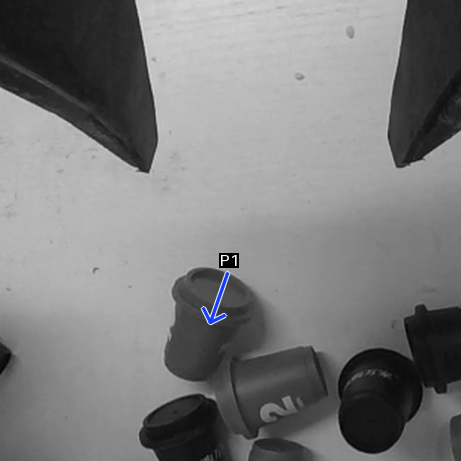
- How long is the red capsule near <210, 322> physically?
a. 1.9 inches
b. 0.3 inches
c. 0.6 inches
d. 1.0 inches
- a
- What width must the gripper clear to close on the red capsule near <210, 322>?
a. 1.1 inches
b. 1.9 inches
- a
